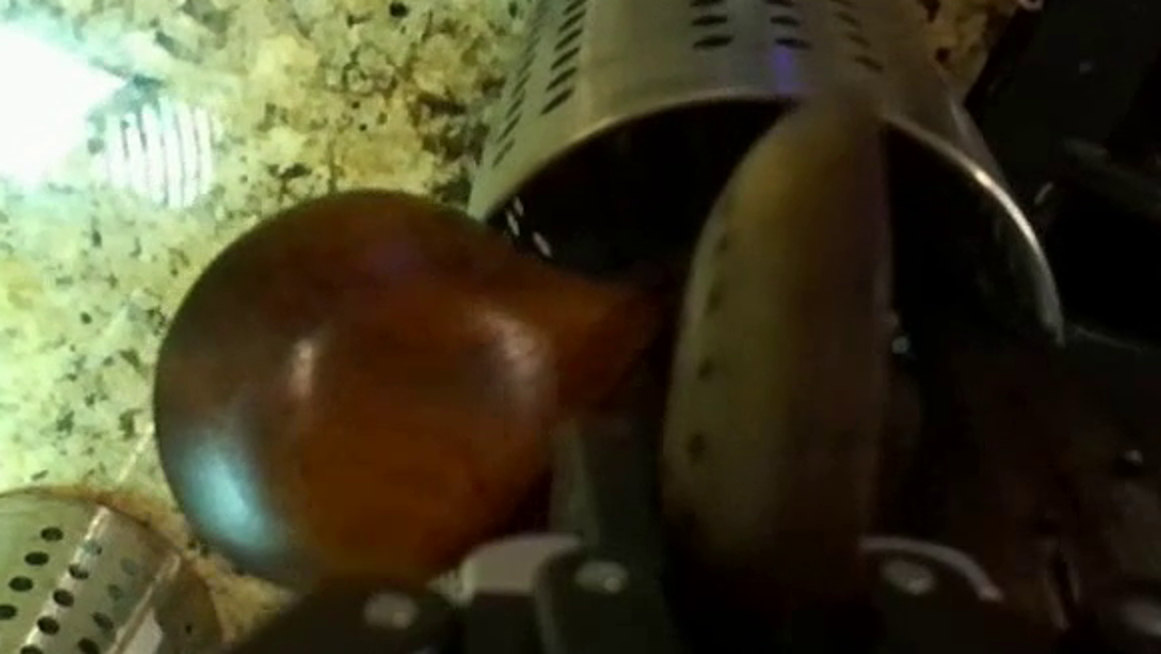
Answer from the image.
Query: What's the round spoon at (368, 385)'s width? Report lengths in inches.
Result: 2.7 inches
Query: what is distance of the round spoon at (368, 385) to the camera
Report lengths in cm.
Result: 24.3 centimetres
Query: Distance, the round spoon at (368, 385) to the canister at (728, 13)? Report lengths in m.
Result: 0.124 metres
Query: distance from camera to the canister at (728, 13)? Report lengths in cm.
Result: 30.5 centimetres
